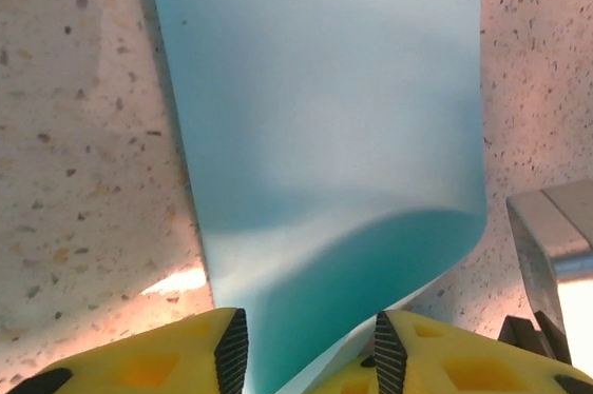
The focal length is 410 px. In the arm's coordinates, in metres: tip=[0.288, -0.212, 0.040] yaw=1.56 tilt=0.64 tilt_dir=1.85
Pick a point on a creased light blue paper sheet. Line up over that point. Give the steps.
Creased light blue paper sheet: at (323, 41)
Going straight down, the gripper lands at: (249, 270)
Error right in the picture ≈ 0.024 m
Error up in the picture ≈ 0.062 m
Picture right, in the arm's axes = (cos(yaw), sin(yaw)) = (cos(1.56), sin(1.56)) = (0.011, 1.000)
Picture up, in the arm's axes = (-sin(yaw), cos(yaw)) = (-1.000, 0.011)
Move = error right × picture right + error up × picture up = 0.024 × (0.011, 1.000) + 0.062 × (-1.000, 0.011) = (-0.062, 0.025) m
Target = tip + move = (0.288, -0.212) + (-0.062, 0.025) = (0.226, -0.187) m
Distance to move = √((-0.062)² + 0.025²) = 0.067 m
Already lined up (within 0.02 m)? 0.067 ≥ 0.02, so no
